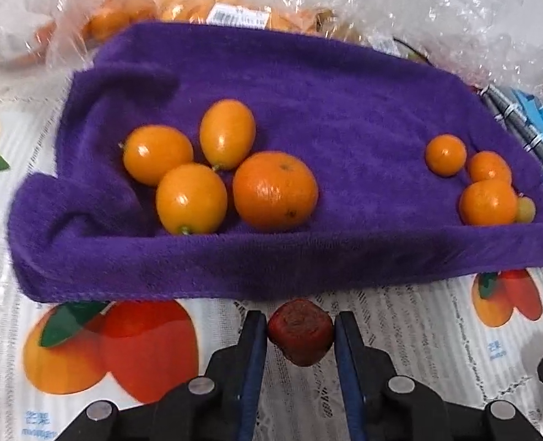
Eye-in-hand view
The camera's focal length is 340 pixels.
Camera-to-point at x=206, y=5 range (mm)? -> 283 mm
distance from camera to the point at x=126, y=322 (mm)? -> 133 mm
The point at x=325, y=334 from the point at x=126, y=322, distance (mm)? -> 85 mm
Distance of the point at x=224, y=132 from the lens (mm)? -> 174 mm
What depth does the camera see the point at x=325, y=334 at (mm)? -> 110 mm
